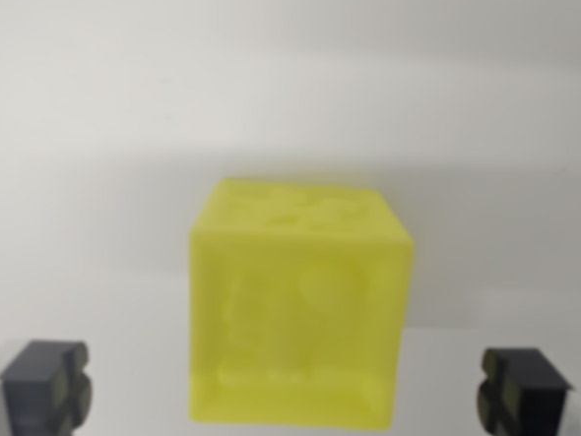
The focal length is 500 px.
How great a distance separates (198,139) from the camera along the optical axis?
164 millimetres

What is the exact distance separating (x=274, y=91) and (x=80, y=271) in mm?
93

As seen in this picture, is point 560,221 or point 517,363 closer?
point 517,363

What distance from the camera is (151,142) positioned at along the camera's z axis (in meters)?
0.165

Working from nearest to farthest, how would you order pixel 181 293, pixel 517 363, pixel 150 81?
pixel 517 363, pixel 150 81, pixel 181 293

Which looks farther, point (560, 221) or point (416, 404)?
point (416, 404)

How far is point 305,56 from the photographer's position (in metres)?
0.157

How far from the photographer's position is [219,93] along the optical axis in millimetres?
160

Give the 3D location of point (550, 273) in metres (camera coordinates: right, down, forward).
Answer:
(0.091, 0.019, 0.175)

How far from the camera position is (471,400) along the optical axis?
0.623 feet

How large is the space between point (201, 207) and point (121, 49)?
0.181 ft

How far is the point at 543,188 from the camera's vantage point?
6.58 inches

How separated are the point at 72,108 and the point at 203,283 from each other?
0.081 m

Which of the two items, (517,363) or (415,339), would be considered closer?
(517,363)

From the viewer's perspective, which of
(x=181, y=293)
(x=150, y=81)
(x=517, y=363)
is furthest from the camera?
(x=181, y=293)

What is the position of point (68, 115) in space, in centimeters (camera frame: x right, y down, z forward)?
(-7.2, -3.3, 16.3)

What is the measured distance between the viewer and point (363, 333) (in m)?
0.126

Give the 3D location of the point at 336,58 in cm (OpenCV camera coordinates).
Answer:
(1.4, -5.0, 15.7)

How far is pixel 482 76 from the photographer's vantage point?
15.7cm

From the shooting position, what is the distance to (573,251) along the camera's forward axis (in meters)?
0.173

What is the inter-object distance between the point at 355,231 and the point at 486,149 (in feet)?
0.215

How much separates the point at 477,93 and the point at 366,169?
0.135ft

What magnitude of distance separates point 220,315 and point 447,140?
9.3 cm
